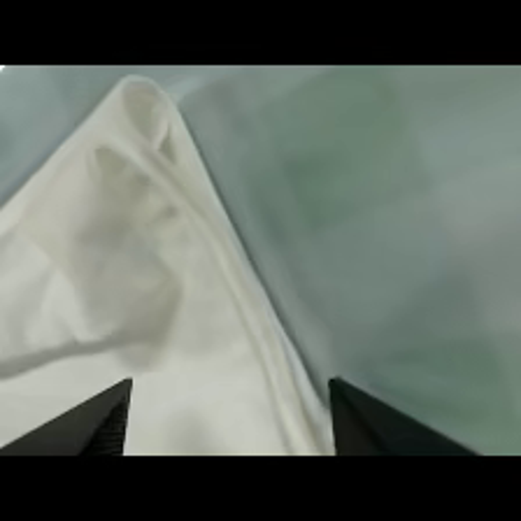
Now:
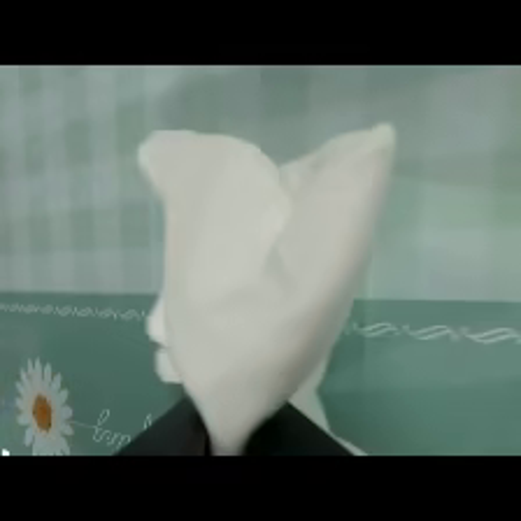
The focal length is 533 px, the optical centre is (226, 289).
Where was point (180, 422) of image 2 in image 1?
on the gripper
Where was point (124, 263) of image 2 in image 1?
out of view
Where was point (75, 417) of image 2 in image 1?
out of view
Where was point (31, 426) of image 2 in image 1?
out of view
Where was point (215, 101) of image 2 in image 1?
out of view
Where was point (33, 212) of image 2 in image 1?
out of view
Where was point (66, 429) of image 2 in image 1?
out of view
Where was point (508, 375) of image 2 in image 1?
out of view
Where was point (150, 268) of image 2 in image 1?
out of view
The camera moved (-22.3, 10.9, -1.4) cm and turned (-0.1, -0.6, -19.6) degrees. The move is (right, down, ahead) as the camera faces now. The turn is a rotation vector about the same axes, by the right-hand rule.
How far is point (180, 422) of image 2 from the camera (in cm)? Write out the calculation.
Match in image 1: it moves with the camera, so can't triangulate
Depth ≈ 15.3 cm
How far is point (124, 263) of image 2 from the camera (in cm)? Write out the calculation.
Match in image 1: out of view, so can't triangulate
Depth ≈ 49.0 cm
